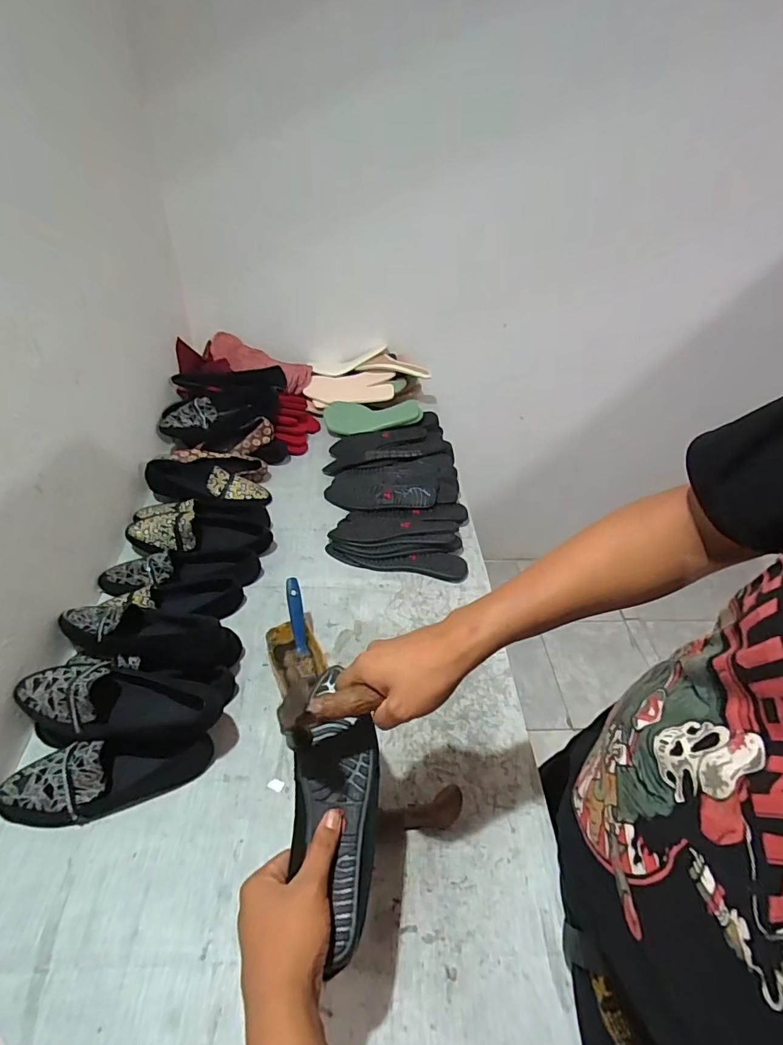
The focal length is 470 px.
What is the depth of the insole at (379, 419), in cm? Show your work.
Edges: (323, 420), (423, 417)
Real size ~ 25.4 cm
Size in the image = sqrt((423 - 323)**2 + (420 - 417)**2) = 100 px
Distance = focal length * real size / size in the image = 470 * 25.4 / 100 = 119.4 cm
